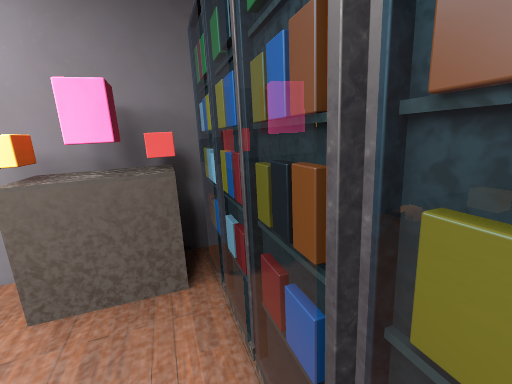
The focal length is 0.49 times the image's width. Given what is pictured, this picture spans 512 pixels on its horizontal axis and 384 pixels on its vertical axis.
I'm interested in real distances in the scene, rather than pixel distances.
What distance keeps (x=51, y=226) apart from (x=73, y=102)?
2.812ft

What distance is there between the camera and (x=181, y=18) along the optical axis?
245.7 cm

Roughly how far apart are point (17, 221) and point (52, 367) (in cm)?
91.5

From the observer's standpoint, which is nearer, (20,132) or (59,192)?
(59,192)

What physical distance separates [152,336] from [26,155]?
1.574 m

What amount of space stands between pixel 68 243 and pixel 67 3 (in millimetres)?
1969

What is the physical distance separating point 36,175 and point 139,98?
1132 millimetres

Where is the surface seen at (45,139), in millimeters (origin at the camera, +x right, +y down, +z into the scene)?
(-1844, -460, 2279)

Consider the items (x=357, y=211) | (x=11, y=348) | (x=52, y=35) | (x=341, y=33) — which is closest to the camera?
(x=341, y=33)

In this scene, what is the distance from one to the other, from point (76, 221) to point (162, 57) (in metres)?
1.661

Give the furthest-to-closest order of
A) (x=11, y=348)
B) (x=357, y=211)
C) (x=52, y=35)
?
(x=52, y=35), (x=11, y=348), (x=357, y=211)

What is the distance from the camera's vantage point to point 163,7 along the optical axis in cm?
239.1

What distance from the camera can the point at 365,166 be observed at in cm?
47.1

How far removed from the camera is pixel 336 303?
618mm

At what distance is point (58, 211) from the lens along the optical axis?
5.726ft

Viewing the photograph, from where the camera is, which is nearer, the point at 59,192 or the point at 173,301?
the point at 59,192

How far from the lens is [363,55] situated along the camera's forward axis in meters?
0.515

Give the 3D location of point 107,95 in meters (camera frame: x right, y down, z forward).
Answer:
(-1.065, -0.692, 1.866)

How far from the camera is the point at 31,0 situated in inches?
81.79

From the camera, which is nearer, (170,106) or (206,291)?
(206,291)

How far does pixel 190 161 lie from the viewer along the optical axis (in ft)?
8.969

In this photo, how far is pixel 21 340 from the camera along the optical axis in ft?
5.540

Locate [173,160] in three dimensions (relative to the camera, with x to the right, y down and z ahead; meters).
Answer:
(-0.848, -0.324, 2.674)
